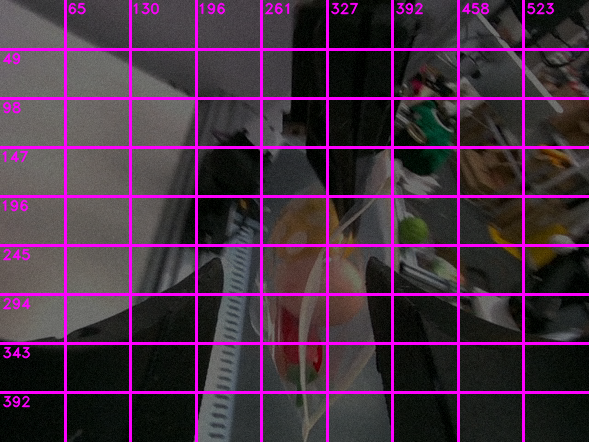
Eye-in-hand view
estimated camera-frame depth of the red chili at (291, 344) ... 218 millimetres
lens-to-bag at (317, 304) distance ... 214 millimetres
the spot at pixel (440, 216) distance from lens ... 3245 millimetres
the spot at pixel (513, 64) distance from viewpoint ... 849 millimetres
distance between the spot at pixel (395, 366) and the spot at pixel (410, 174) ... 3148 millimetres
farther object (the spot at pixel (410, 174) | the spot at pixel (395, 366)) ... the spot at pixel (410, 174)
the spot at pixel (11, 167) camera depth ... 452 millimetres
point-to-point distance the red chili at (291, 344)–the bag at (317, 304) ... 30 millimetres
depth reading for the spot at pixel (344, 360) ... 214 millimetres
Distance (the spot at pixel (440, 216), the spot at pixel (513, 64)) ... 2537 millimetres
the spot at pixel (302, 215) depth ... 242 millimetres
